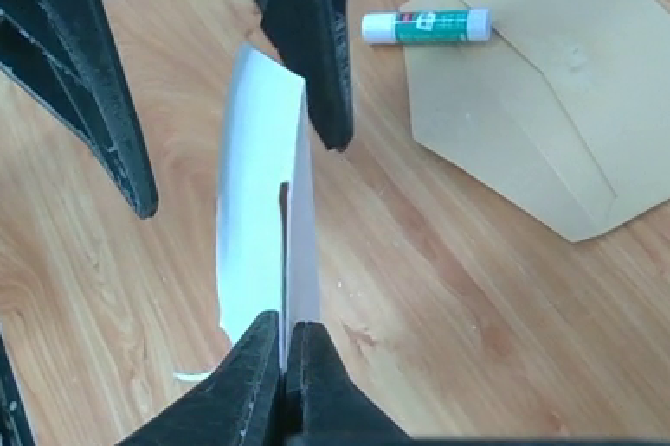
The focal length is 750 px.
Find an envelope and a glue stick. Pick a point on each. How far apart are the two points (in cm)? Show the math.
Envelope: pixel (586, 111), depth ≈ 42.9 cm
Glue stick: pixel (449, 25), depth ≈ 46.9 cm
Difference across the image ≈ 9.5 cm
Depth difference = 46.9 − 42.9 = 4.0 cm
Distance = √(difference across the image² + depth difference²) = √(9.5² + 4.0²) = 10.3 cm
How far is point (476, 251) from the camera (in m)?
0.41
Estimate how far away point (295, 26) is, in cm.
23.5
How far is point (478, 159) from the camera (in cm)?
43.4
